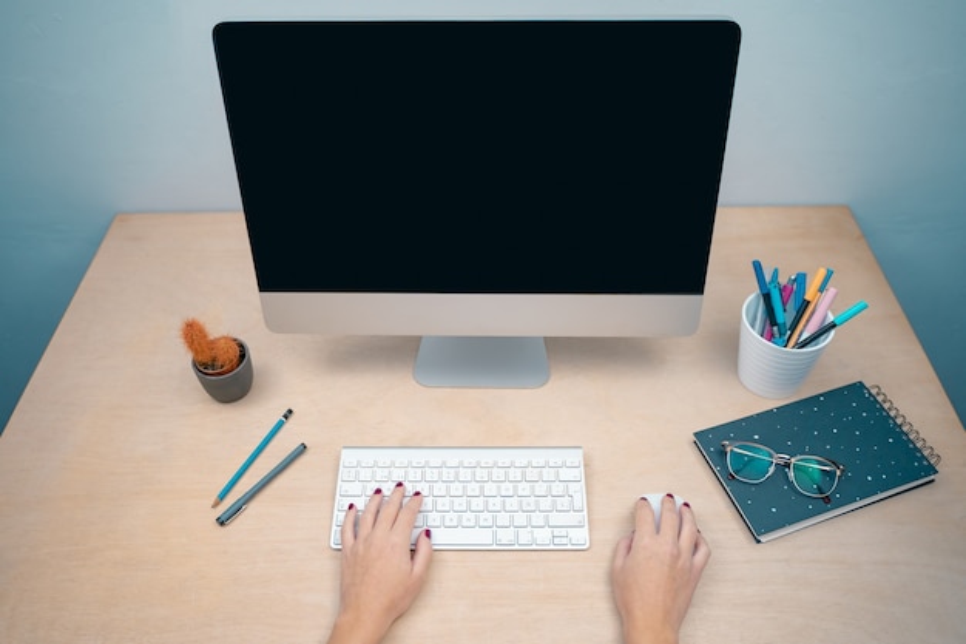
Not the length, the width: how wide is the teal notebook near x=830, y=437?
0.15 m
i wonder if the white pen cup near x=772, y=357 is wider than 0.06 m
Yes
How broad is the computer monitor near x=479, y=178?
0.54 m
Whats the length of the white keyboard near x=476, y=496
0.29 m
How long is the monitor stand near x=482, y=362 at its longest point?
0.17 m
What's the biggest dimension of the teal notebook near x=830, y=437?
0.25 m
